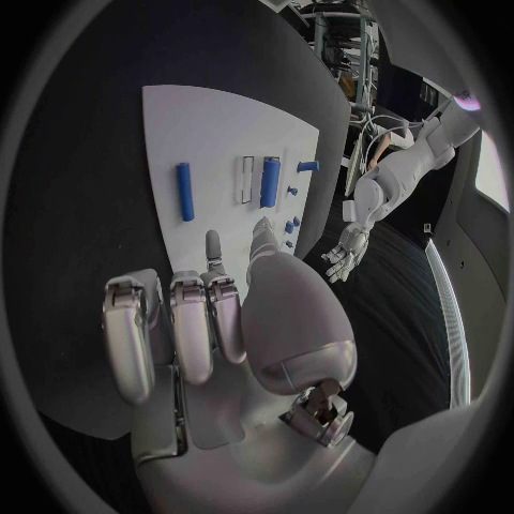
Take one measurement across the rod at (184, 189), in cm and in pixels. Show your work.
Real size ≈ 4.9 cm
Opposite edges: (182, 163), (187, 220)
Apparent size = √((187 − 182)² + (220 − 163)²) = 57 px
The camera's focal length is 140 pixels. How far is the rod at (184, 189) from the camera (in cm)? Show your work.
Distance from the camera = focal length × real size ÷ apparent size = 140 × 4.9 ÷ 57 = 12.0 cm
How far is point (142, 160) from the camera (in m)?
0.10
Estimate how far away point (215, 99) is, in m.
0.12
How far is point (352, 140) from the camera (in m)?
1.28
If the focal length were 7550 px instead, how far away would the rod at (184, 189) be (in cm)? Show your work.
Distance from the camera = focal length × real size ÷ apparent size = 7550 × 4.9 ÷ 57 = 649.0 cm
